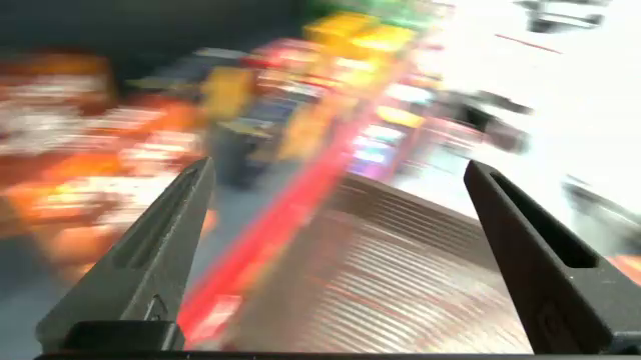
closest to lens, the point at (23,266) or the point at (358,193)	The point at (23,266)
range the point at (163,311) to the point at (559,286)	3.7 in
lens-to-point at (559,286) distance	2.9 in
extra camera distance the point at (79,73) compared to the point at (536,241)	12.4 in
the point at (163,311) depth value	3.2 in
